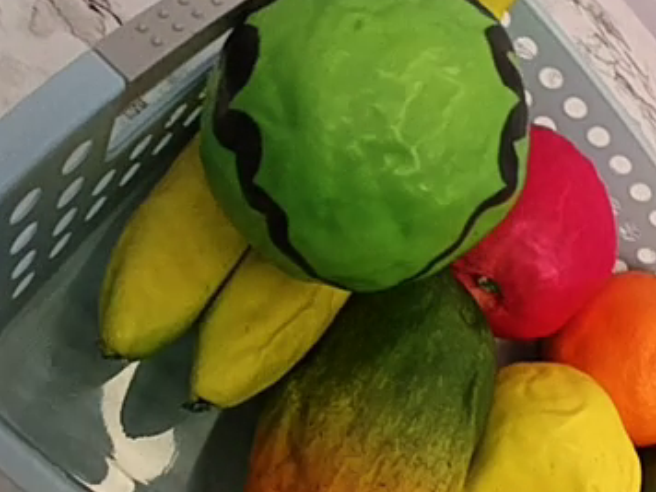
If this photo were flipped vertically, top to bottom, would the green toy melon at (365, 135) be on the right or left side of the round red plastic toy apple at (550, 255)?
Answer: left
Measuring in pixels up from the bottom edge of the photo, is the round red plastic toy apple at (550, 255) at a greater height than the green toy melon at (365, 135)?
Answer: no
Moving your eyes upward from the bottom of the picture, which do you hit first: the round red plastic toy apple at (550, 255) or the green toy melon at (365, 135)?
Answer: the round red plastic toy apple
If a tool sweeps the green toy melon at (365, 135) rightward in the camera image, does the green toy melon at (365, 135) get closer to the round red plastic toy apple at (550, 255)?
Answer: yes
